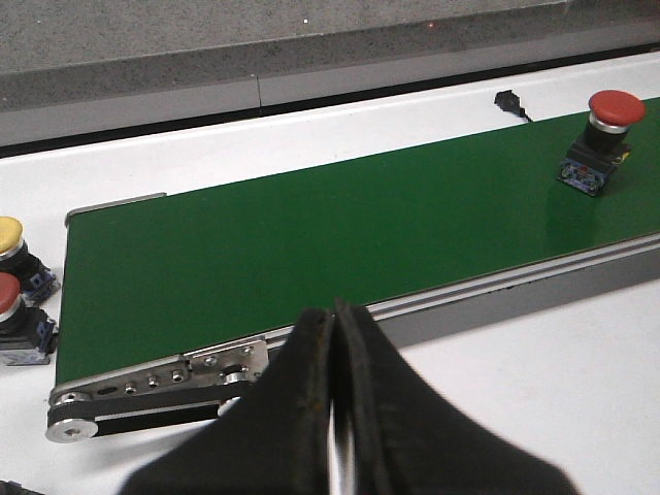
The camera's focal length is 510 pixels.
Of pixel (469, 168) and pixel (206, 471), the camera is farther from pixel (469, 168).
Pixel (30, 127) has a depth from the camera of 552 mm.
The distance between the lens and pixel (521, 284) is 382 mm.
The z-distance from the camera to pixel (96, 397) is 315 mm.
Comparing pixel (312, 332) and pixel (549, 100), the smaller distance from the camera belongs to pixel (312, 332).
